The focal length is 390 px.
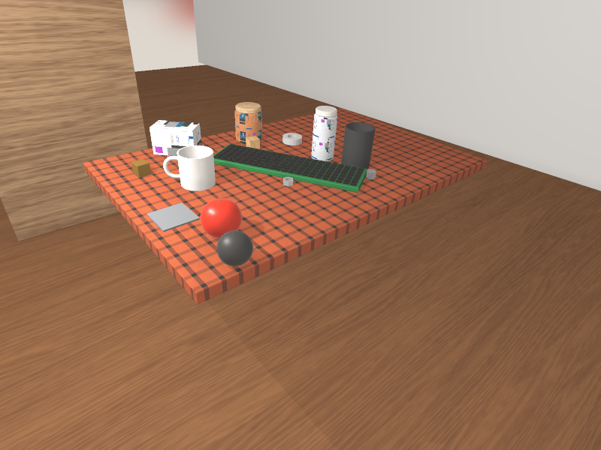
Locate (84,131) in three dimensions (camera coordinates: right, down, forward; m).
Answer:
(-1.013, -0.439, 1.831)

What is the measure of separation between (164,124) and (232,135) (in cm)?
24.6

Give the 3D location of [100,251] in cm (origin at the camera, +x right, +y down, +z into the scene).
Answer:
(-93.9, 12.5, 183.1)

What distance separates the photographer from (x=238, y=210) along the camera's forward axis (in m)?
0.786

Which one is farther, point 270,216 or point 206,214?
point 270,216

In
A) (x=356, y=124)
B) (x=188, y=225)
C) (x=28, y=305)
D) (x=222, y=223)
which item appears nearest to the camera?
(x=222, y=223)

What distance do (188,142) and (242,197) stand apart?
0.953 ft

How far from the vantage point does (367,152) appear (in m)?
1.095

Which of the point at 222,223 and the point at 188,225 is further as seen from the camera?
the point at 188,225

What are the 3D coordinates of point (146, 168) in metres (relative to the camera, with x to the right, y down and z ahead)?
(-0.399, -0.147, 1.015)

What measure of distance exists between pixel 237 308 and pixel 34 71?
128.4 cm

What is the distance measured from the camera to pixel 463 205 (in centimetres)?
239.6

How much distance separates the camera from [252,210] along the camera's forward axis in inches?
35.61

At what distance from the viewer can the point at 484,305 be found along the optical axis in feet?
5.439

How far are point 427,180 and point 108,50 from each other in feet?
5.013

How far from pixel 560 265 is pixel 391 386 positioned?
3.959 ft

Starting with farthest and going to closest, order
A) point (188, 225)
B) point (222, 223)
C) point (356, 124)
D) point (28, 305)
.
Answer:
point (28, 305) > point (356, 124) > point (188, 225) > point (222, 223)

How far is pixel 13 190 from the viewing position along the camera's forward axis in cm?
175.1

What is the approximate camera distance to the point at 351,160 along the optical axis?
1.104 m

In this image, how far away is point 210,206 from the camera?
2.517ft

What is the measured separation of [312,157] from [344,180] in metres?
0.182

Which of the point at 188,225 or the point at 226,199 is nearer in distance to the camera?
the point at 226,199

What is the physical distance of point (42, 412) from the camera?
117.2cm
